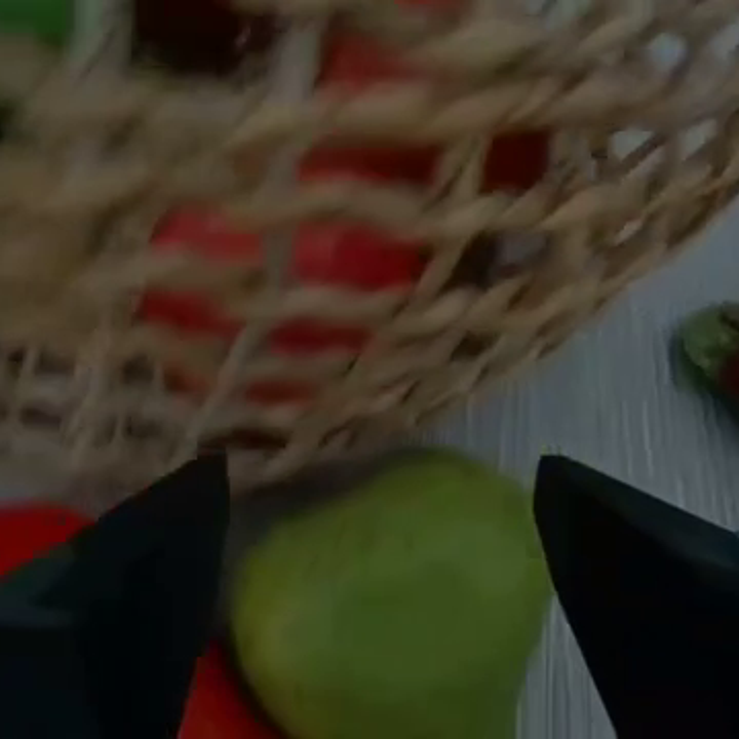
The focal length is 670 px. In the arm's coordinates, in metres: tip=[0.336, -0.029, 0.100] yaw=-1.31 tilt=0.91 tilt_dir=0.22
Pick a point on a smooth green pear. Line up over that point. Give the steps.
Smooth green pear: pixel (395, 586)
Going straight down, the gripper lands at: (373, 554)
Offset right in the image ~ 0.005 m
Offset up in the image ~ -0.006 m
Image right, in the arm's axes = (cos(yaw), sin(yaw)) = (cos(-1.31), sin(-1.31)) = (0.258, -0.966)
Image up, in the arm's axes = (-sin(yaw), cos(yaw)) = (0.966, 0.258)
Move = offset right * image right + offset up * image up = 0.005 * (0.258, -0.966) + (-0.006) * (0.966, 0.258) = (-0.005, -0.006) m
Target = tip + move = (0.336, -0.029) + (-0.005, -0.006) = (0.331, -0.035) m
Length of the move = sqrt((-0.005)**2 + (-0.006)**2) = 0.008 m
Lined up to begin with (within 0.02 m)? 0.008 < 0.02, so yes
